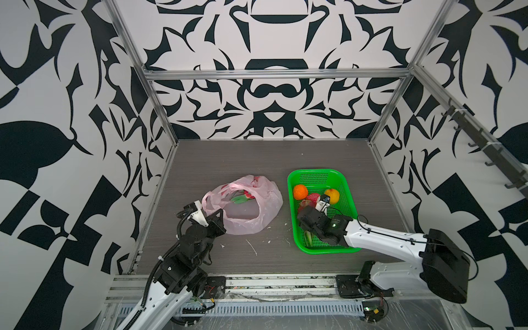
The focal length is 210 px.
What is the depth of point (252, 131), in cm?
124.6
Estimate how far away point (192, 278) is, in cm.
64.5
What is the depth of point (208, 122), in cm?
119.5
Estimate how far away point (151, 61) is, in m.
0.926
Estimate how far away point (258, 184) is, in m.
0.868
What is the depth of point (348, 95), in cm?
107.2
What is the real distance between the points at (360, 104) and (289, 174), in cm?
55.6
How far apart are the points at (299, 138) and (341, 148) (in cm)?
26.0
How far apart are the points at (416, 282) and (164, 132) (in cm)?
125.9
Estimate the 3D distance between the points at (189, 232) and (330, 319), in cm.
55.1
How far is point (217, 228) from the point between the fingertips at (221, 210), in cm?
10.7
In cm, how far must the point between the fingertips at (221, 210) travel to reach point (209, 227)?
11.0
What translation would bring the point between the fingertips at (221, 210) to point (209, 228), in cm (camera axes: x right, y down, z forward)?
-1.6, 3.5, -10.8
